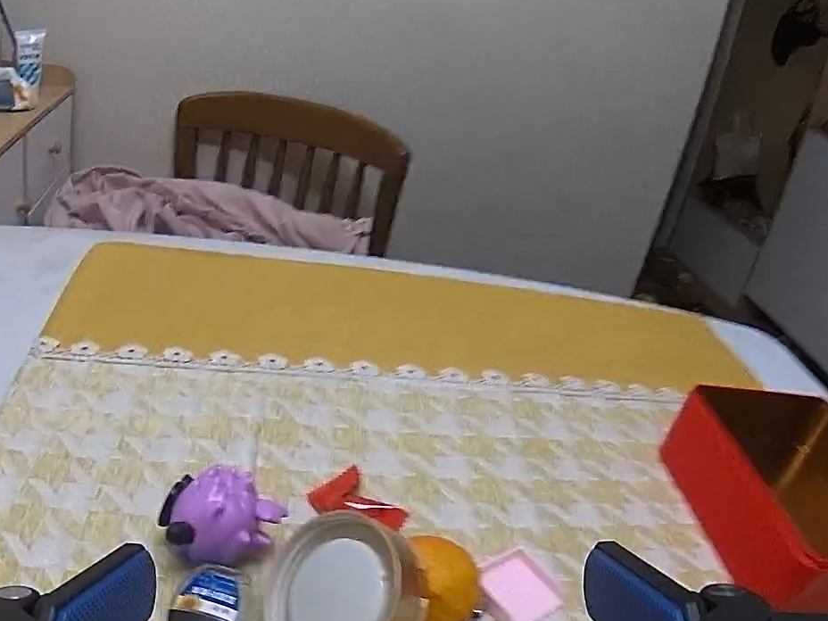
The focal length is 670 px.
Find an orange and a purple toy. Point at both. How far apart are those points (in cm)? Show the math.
Orange: at (449, 570), depth ≈ 30.1 cm
Purple toy: at (211, 514), depth ≈ 31.0 cm
Difference in the image plane ≈ 11.5 cm
Depth difference = 31.0 - 30.1 = 0.9 cm
Distance = √(difference in the image plane² + depth difference²) = √(11.5² + 0.9²) = 11.5 cm
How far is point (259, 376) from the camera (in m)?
0.480
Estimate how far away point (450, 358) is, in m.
0.546
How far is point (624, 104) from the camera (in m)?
1.274
